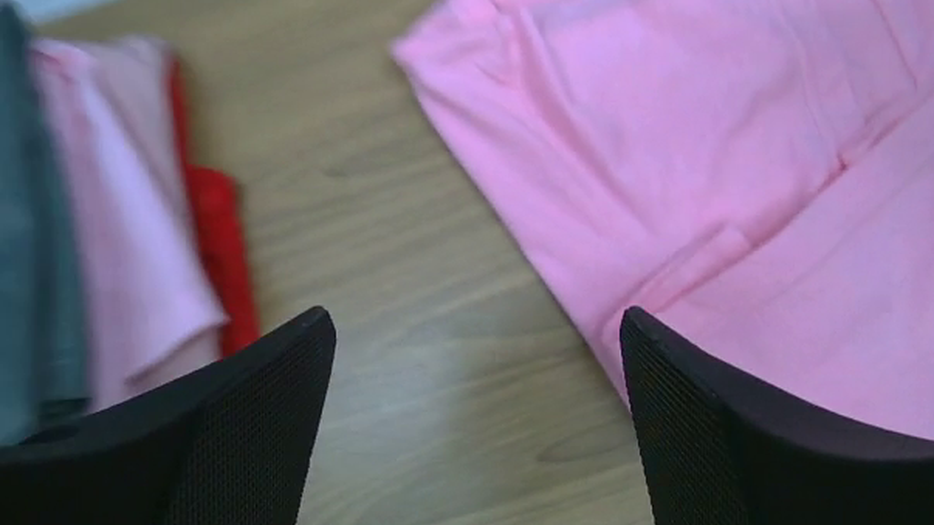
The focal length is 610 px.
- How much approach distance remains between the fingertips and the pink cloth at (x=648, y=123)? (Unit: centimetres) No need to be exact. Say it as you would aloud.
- sixteen centimetres
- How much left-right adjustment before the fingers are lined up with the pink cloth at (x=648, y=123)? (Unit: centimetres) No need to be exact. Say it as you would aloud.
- eight centimetres right
